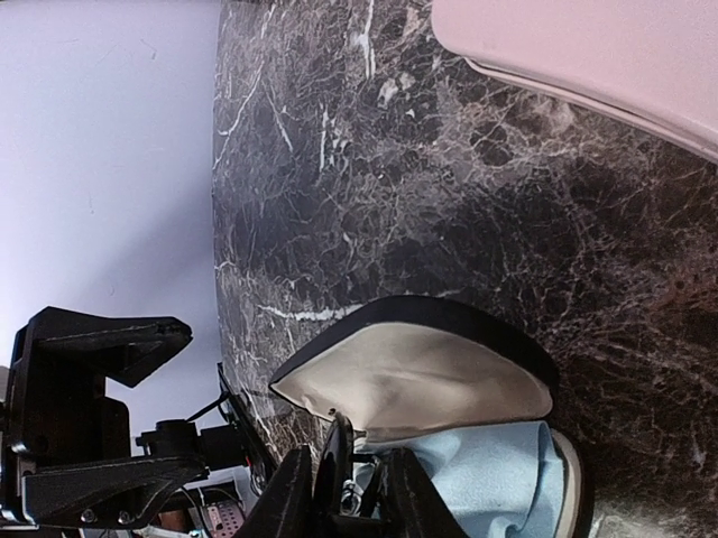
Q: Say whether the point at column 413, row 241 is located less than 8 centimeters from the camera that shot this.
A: No.
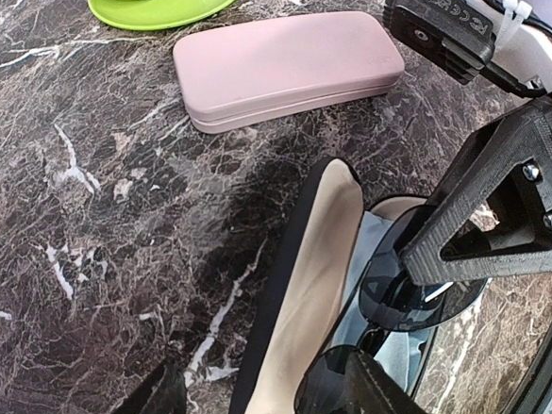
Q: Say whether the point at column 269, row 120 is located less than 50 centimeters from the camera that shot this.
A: Yes.
